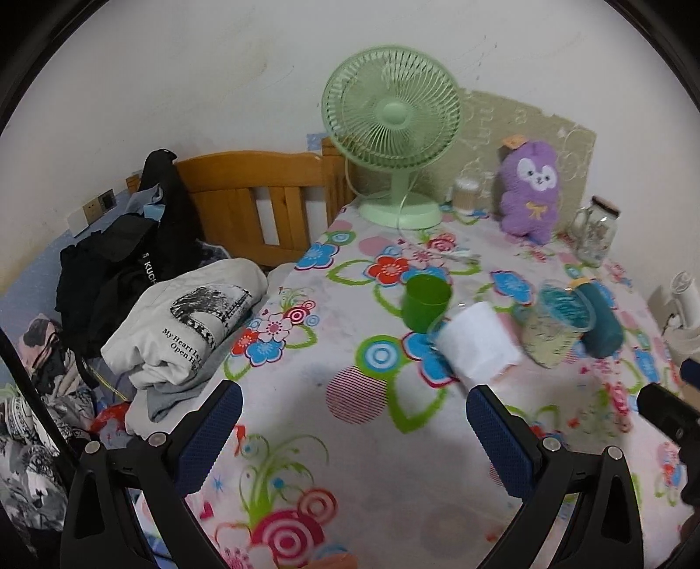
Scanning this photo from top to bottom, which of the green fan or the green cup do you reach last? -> the green cup
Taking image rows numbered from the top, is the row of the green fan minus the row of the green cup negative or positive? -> negative
